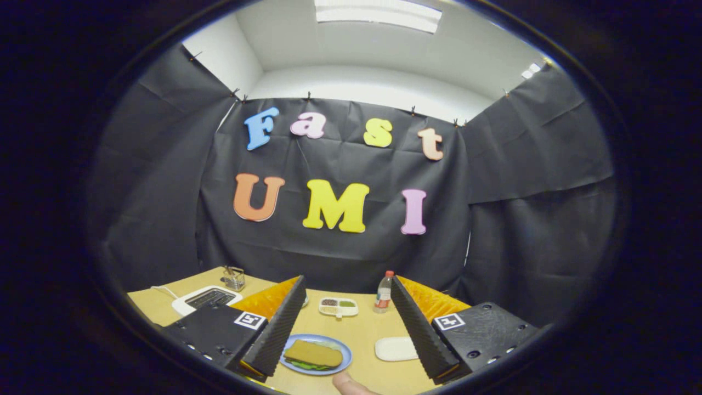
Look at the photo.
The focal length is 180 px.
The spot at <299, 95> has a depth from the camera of 1100 mm.
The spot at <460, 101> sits 1241 mm from the camera.
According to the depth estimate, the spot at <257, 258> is 853 mm from the camera.
